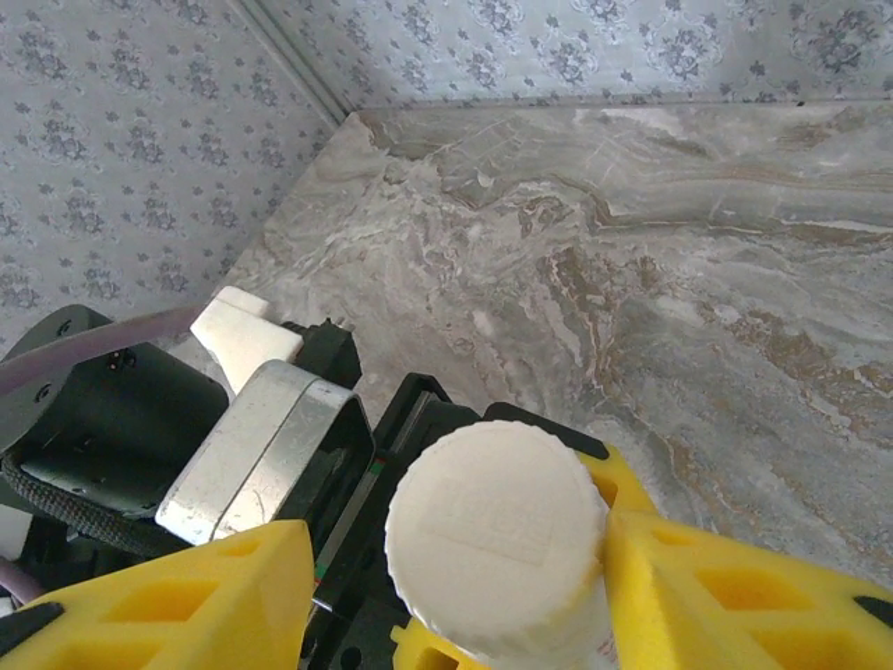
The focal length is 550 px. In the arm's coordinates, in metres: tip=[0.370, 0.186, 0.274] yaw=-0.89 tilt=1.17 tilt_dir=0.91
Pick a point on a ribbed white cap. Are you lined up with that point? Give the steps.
Ribbed white cap: at (494, 529)
Going straight down, the gripper lands at: (454, 542)
Error right in the image ≈ 0.010 m
Error up in the image ≈ -0.002 m
Image right, in the arm's axes = (cos(yaw), sin(yaw)) = (cos(-0.89), sin(-0.89)) = (0.629, -0.777)
Image up, in the arm's axes = (-sin(yaw), cos(yaw)) = (0.777, 0.629)
Move = error right × image right + error up × image up = 0.010 × (0.629, -0.777) + (-0.002) × (0.777, 0.629) = (0.005, -0.009) m
New position = tip + move = (0.370, 0.186) + (0.005, -0.009) = (0.375, 0.177) m
Distance to move = √(0.005² + (-0.009)²) = 0.010 m
Lined up (within 0.02 m)? 0.010 < 0.02, so yes
